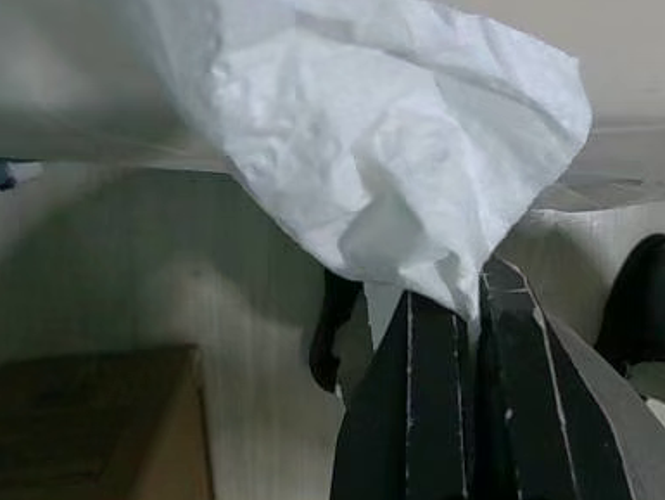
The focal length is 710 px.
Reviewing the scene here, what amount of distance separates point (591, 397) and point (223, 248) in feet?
2.04

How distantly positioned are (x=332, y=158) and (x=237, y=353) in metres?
0.63

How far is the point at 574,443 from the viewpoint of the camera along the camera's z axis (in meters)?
0.07

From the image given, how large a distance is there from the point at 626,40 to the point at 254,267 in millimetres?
489

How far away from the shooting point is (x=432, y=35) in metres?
0.08

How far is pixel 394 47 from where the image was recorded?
82 millimetres

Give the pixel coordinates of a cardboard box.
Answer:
(25, 488)

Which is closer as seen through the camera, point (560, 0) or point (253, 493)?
point (560, 0)

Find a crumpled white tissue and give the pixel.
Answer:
[356, 132]

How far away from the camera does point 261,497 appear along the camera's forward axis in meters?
0.71

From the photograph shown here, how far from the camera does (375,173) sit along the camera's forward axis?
8.5 centimetres

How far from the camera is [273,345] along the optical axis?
693 mm

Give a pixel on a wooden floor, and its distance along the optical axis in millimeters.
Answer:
[266,314], 689 millimeters

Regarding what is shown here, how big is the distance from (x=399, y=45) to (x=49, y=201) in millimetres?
659

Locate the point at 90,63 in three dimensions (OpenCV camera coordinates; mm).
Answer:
(-83, -65, 250)

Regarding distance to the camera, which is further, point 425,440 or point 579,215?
point 579,215

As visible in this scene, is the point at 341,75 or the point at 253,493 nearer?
the point at 341,75

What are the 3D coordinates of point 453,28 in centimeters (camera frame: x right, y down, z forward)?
(1.4, -2.6, 8.2)

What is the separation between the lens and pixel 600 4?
0.767 ft

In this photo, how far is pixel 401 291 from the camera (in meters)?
0.09
